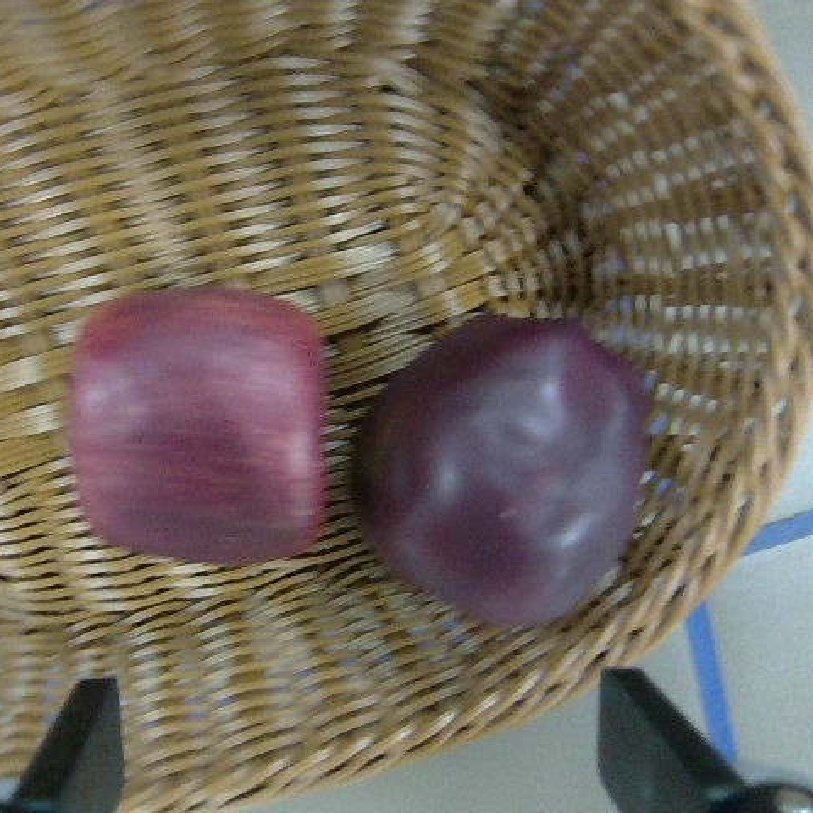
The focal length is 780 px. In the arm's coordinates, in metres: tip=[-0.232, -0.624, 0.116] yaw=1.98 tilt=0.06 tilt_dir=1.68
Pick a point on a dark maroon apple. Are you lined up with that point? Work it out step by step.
Dark maroon apple: pixel (197, 385)
Going straight down, the gripper lands at: (314, 539)
Offset right in the picture ≈ -0.033 m
Offset up in the picture ≈ 0.061 m
Picture right, in the arm's axes = (cos(yaw), sin(yaw)) = (cos(1.98), sin(1.98)) = (-0.398, 0.917)
Picture up, in the arm's axes = (-sin(yaw), cos(yaw)) = (-0.917, -0.398)
Move = offset right × picture right + offset up × picture up = -0.033 × (-0.398, 0.917) + 0.061 × (-0.917, -0.398) = (-0.043, -0.055) m
Goal = tip + move = (-0.232, -0.624) + (-0.043, -0.055) = (-0.275, -0.679) m
Distance to move = √((-0.043)² + (-0.055)²) = 0.070 m
Lined up (within 0.02 m)? 0.070 ≥ 0.02, so no
